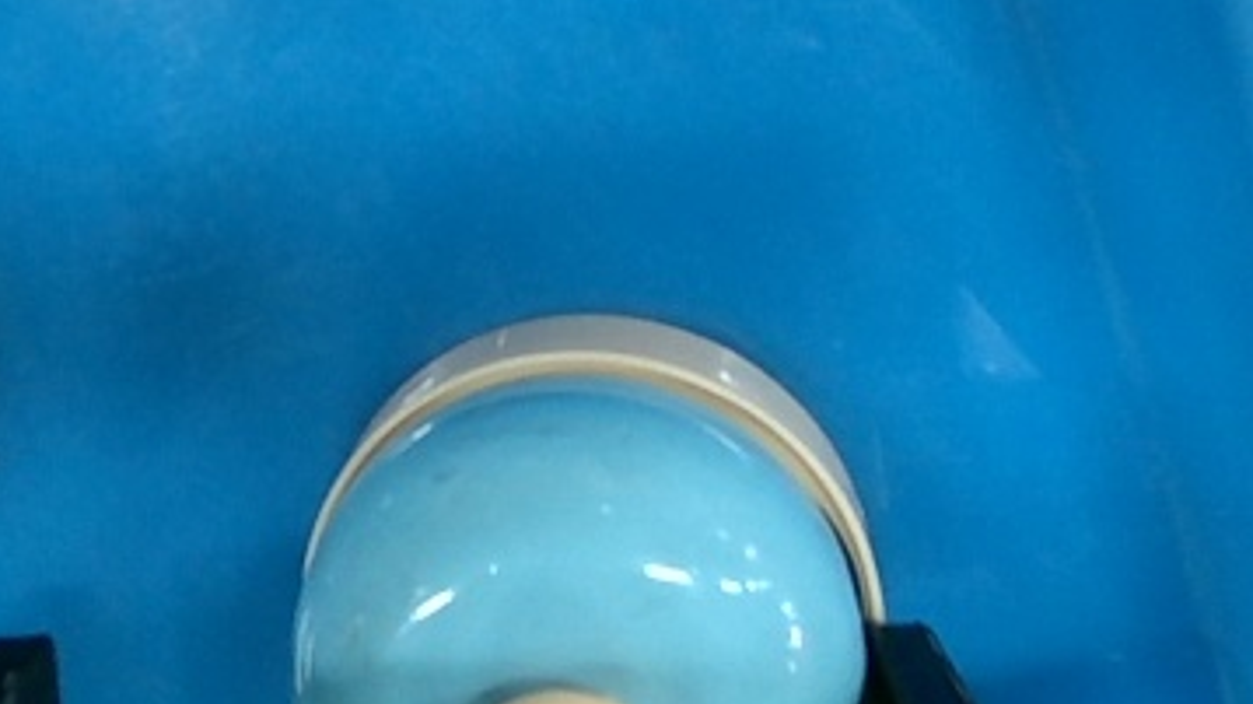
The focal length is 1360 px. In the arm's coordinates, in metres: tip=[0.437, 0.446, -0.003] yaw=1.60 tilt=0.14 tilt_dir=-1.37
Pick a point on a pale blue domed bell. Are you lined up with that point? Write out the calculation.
Pale blue domed bell: pixel (579, 695)
Going straight down, the gripper lands at: (457, 656)
Error right in the picture ≈ 0.020 m
Error up in the picture ≈ 0.017 m (measured in the arm's xy plane; from this camera angle, the point appears below the landing spot)
Picture right, in the arm's axes = (cos(yaw), sin(yaw)) = (cos(1.60), sin(1.60)) = (-0.029, 1.000)
Picture up, in the arm's axes = (-sin(yaw), cos(yaw)) = (-1.000, -0.029)
Move = error right × picture right + error up × picture up = 0.020 × (-0.029, 1.000) + 0.017 × (-1.000, -0.029) = (-0.018, 0.020) m
New position = tip + move = (0.437, 0.446) + (-0.018, 0.020) = (0.419, 0.466) m
Length of the move = √((-0.018)² + 0.020²) = 0.027 m
Lined up (within 0.02 m)? 0.027 ≥ 0.02, so no
